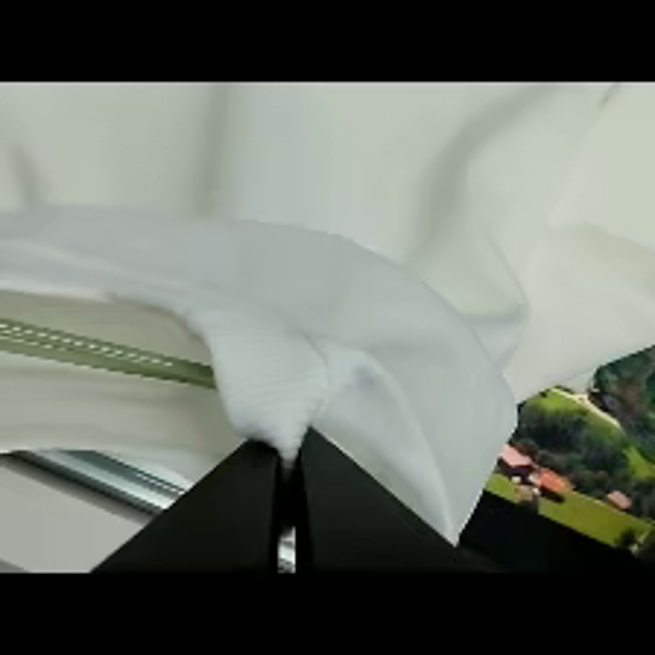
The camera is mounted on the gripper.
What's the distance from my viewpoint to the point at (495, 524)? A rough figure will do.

Roughly 45 cm.

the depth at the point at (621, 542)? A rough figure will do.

Roughly 45 cm.

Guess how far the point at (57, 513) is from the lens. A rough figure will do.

Roughly 45 cm.

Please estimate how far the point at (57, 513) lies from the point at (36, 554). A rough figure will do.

Roughly 3 cm.

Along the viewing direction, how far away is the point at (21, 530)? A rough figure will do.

Roughly 45 cm.

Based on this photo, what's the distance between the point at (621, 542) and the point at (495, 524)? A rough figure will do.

Roughly 8 cm.

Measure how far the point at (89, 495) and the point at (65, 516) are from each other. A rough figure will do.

Roughly 2 cm.

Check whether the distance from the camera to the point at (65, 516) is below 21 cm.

No.

